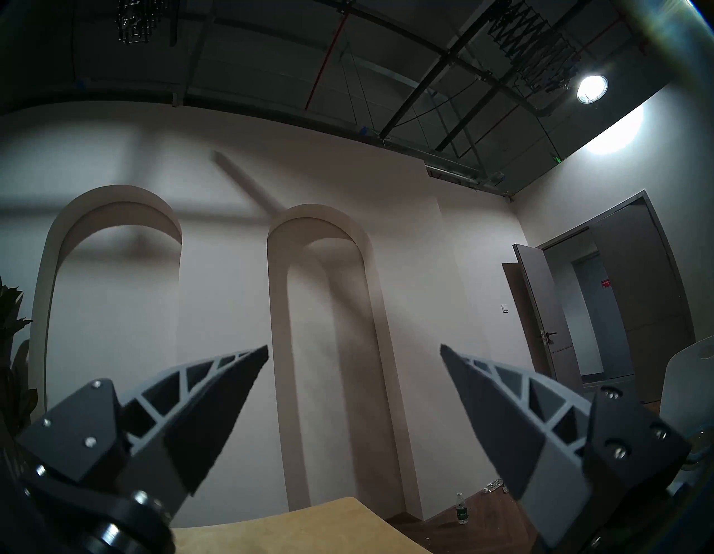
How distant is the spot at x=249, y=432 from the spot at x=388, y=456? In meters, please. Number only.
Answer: 0.977
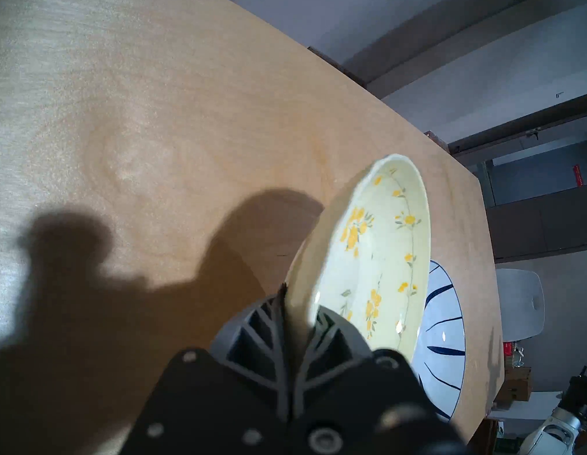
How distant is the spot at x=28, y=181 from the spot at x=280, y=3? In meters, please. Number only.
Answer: 1.472
